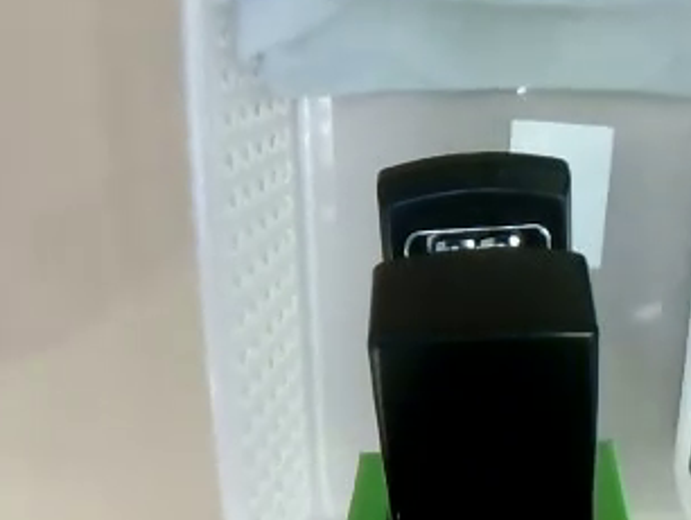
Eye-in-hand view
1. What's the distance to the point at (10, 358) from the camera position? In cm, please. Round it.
Approximately 34 cm
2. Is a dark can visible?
No
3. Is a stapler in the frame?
Yes
